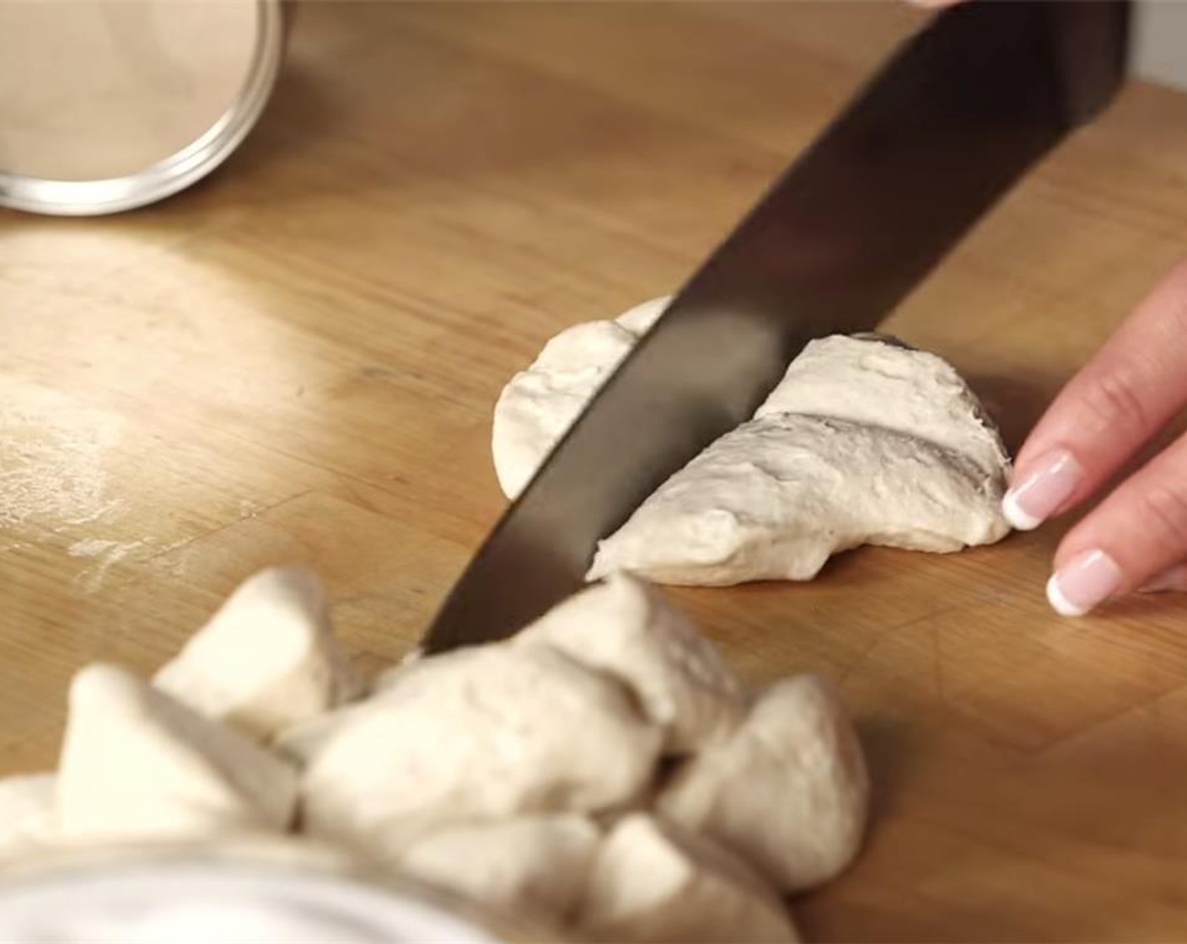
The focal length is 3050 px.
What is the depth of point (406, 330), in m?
0.592
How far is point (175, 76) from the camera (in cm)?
61.7
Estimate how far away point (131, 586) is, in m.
0.516
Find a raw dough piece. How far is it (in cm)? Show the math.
Location: (802, 502)
Edges: (599, 545), (991, 481)
Apparent size = √((991 − 599)² + (545 − 481)²) = 397 px
Real size ≈ 6.8 cm
Distance = focal length × real size ÷ apparent size = 3050 × 6.8 ÷ 397 = 52.2 cm
